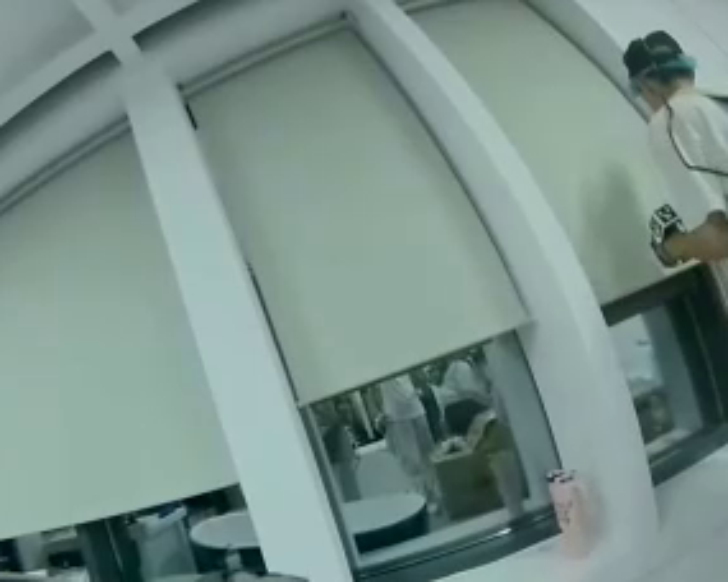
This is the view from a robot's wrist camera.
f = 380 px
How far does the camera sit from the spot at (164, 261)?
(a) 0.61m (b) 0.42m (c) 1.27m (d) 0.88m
c
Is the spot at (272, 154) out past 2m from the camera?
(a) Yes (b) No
b
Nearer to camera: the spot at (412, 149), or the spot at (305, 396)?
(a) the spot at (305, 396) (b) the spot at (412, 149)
a
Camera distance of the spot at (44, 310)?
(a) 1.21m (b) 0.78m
a
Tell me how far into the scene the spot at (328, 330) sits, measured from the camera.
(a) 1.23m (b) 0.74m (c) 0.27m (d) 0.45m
a
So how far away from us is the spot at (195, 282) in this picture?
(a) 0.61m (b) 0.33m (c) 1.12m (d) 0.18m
c
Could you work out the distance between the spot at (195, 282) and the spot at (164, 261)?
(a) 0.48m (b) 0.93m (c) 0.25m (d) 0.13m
c
